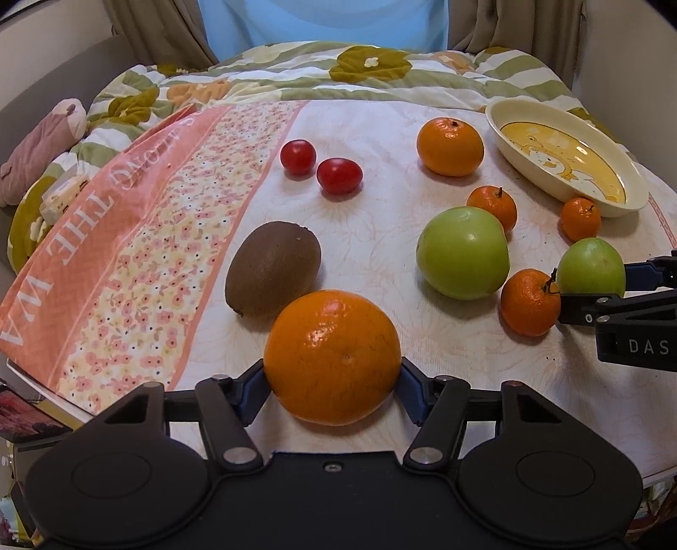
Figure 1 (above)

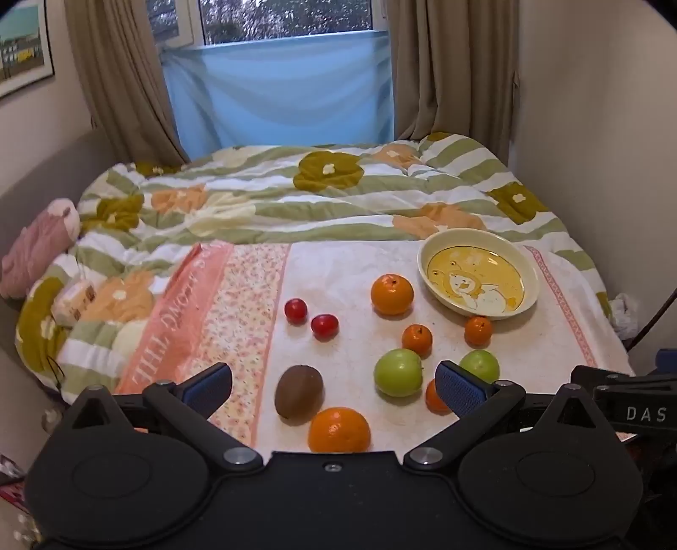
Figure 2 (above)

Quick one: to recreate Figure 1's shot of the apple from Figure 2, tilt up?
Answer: no
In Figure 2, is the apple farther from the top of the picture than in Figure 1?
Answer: yes
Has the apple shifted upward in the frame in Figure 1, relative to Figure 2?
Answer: yes
